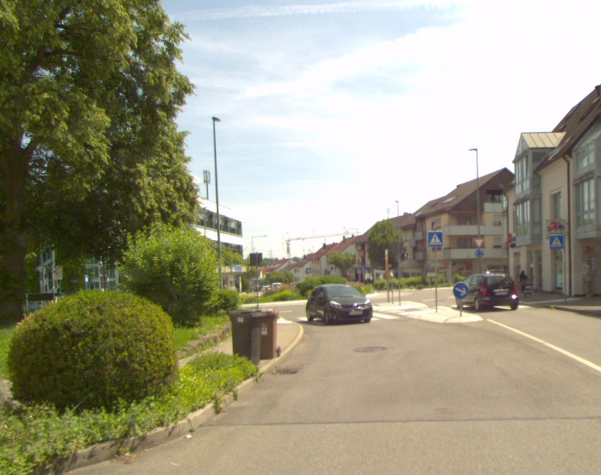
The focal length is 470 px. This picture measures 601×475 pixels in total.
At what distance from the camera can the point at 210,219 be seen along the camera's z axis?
71429mm

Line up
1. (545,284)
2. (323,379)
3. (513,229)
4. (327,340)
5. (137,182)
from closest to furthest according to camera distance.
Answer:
(323,379), (327,340), (137,182), (545,284), (513,229)

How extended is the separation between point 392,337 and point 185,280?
5.44m

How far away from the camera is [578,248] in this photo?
21.7m

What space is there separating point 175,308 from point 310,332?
4.83m

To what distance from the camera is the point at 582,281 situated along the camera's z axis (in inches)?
850

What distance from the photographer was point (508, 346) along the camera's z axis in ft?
30.0

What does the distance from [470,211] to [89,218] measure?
47.8 m

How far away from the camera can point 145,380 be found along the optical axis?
4.94 metres

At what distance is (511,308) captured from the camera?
1771 centimetres

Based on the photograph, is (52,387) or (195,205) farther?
(195,205)

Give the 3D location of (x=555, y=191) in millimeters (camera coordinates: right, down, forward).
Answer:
(14948, -2719, 25149)

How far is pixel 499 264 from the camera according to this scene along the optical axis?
182ft

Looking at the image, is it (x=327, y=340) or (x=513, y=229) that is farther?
(x=513, y=229)

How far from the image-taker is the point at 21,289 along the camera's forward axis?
16.7 m

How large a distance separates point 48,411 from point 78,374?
398 millimetres

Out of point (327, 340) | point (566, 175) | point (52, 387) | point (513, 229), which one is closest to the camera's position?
point (52, 387)

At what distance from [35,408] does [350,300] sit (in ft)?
42.0

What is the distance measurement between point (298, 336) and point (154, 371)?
352 inches

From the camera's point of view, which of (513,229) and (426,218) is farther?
(426,218)

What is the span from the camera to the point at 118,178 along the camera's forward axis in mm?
17271

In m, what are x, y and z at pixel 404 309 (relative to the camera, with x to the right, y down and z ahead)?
(5.10, 3.47, 21.65)

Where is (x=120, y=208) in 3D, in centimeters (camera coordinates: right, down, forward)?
(-554, -81, 1676)
